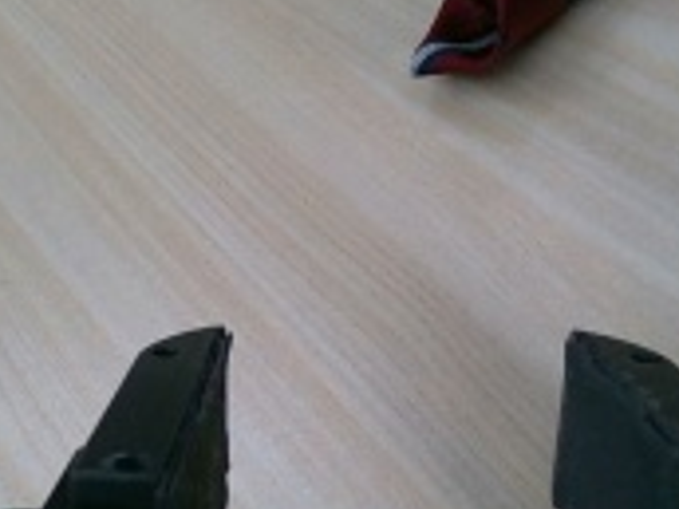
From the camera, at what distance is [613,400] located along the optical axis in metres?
0.09

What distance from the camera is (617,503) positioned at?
8.4 cm

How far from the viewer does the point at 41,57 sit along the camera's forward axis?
23.1cm

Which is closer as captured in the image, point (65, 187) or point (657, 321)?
point (657, 321)

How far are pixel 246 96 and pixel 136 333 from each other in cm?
6.1

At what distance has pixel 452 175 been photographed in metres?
0.18

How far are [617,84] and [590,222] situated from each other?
3.0 centimetres

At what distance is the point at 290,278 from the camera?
18.1 centimetres

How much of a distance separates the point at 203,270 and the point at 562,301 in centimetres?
7.7

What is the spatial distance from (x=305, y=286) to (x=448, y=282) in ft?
0.10

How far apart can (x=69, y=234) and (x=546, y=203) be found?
11.1cm

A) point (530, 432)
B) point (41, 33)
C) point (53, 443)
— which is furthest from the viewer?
point (41, 33)

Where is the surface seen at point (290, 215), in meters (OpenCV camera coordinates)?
(-0.011, -0.008, 0.187)

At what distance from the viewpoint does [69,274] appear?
201mm

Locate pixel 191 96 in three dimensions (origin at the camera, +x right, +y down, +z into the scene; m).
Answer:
(-0.036, -0.037, 0.208)

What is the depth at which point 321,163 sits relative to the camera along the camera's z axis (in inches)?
7.45

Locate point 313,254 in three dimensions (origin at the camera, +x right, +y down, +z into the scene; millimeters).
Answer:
(-6, 0, 182)

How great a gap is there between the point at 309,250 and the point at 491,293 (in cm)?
4.0

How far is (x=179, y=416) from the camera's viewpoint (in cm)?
8.0

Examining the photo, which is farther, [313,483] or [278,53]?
[278,53]

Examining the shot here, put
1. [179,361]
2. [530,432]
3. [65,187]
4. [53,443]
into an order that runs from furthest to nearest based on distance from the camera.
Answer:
[65,187], [53,443], [530,432], [179,361]

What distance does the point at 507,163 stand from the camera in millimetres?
175
